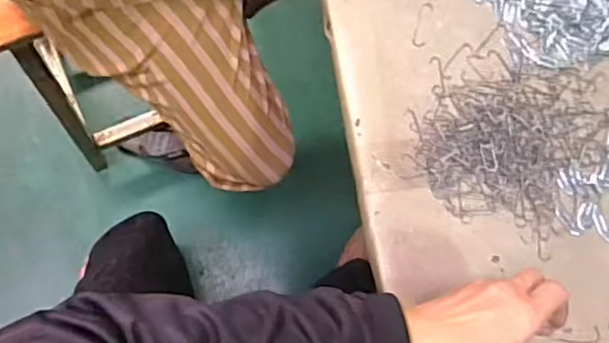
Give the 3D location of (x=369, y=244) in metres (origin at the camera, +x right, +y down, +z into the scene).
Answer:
(0.058, 0.067, 0.542)

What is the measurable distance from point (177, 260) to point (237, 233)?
0.46 meters

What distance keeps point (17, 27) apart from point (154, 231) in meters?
0.31

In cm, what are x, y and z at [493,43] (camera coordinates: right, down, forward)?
(17.8, -12.0, 59.4)

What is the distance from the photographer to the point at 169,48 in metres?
0.66

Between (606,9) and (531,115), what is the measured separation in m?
0.13

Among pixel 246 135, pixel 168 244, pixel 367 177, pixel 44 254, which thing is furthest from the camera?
pixel 44 254

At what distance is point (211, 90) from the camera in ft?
2.28

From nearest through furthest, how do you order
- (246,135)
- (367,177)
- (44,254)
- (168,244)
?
(367,177)
(246,135)
(168,244)
(44,254)

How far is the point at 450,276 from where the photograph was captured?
0.54 meters

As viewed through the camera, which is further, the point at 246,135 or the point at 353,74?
the point at 246,135

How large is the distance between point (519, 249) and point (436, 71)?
0.18m

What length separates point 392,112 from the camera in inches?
22.36

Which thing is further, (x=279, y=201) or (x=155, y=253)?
(x=279, y=201)

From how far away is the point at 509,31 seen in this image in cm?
60.1

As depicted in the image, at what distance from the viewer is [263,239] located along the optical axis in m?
1.29

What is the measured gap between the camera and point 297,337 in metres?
0.38

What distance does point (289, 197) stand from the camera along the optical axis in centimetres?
128.9

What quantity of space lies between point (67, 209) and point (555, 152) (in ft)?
3.36

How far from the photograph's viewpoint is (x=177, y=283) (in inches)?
31.27

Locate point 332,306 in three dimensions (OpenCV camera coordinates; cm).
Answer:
(1.9, 9.2, 40.6)

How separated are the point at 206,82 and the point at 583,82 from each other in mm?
389

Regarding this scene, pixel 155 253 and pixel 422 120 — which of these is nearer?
pixel 422 120
